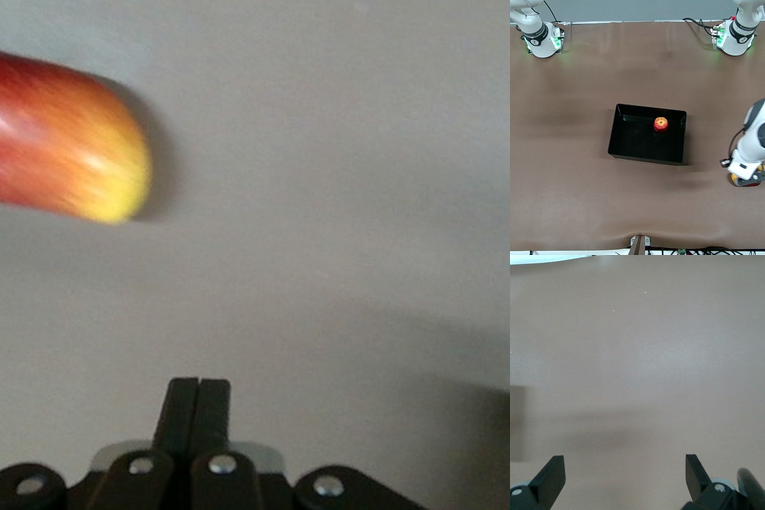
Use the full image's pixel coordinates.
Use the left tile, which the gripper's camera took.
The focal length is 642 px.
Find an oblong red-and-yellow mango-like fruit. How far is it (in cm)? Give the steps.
Pixel: (20, 133)
Edges: (1, 202), (29, 59)
Size in pixels = √((29 - 1)² + (202 - 59)²) = 146 px
True size ≈ 6.0 cm
Distance = focal length · true size / size in pixels = 642 · 6.0 / 146 = 26.4 cm
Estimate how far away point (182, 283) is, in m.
0.31
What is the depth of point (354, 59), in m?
0.29
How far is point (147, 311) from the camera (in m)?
0.31
